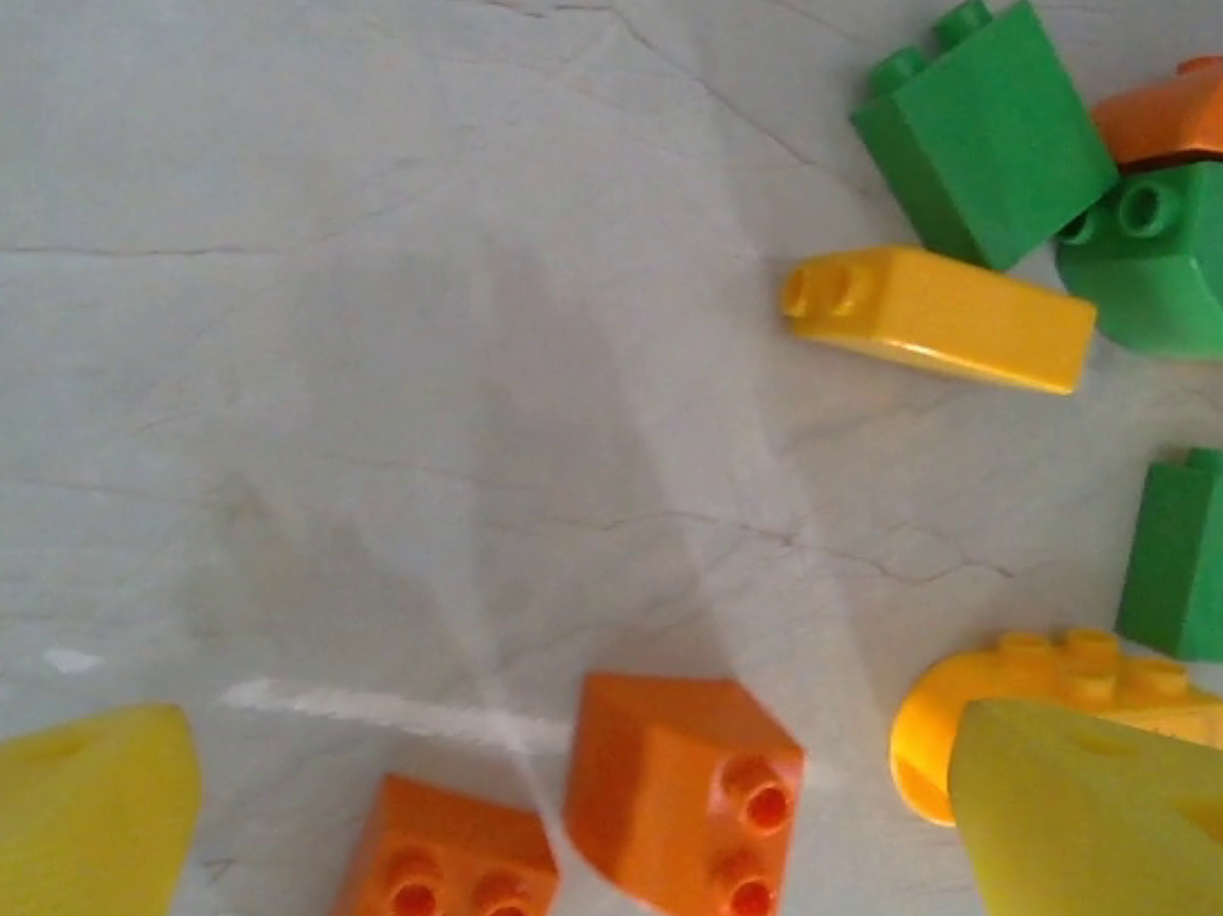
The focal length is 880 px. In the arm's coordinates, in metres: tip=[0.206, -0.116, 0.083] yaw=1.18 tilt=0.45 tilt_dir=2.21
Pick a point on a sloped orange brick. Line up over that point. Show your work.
Sloped orange brick: at (681, 793)
Where the gripper would land: (479, 583)
Offset right in the picture: about 0.029 m
Offset up in the picture: about -0.031 m
Picture right, in the arm's axes = (cos(yaw), sin(yaw)) = (cos(1.18), sin(1.18)) = (0.381, 0.925)
Picture up, in the arm's axes = (-sin(yaw), cos(yaw)) = (-0.925, 0.381)
Move = offset right * picture right + offset up * picture up = 0.029 * (0.381, 0.925) + (-0.031) * (-0.925, 0.381) = (0.040, 0.015) m
Goal = tip + move = (0.206, -0.116) + (0.040, 0.015) = (0.246, -0.101) m
Distance to move = sqrt(0.040^2 + 0.015^2) = 0.043 m
Lined up already (within 0.02 m)? 0.043 >= 0.02, so no
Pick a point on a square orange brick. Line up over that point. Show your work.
Square orange brick: at (445, 885)
Where the gripper would land: (479, 583)
Offset right in the picture: about -0.010 m
Offset up in the picture: about -0.045 m
Picture right, in the arm's axes = (cos(yaw), sin(yaw)) = (cos(1.18), sin(1.18)) = (0.381, 0.925)
Picture up, in the arm's axes = (-sin(yaw), cos(yaw)) = (-0.925, 0.381)
Move = offset right * picture right + offset up * picture up = -0.010 * (0.381, 0.925) + (-0.045) * (-0.925, 0.381) = (0.038, -0.026) m
Goal = tip + move = (0.206, -0.116) + (0.038, -0.026) = (0.244, -0.142) m
Distance to move = sqrt(0.038^2 + (-0.026)^2) = 0.046 m
Lined up already (within 0.02 m)? 0.046 >= 0.02, so no
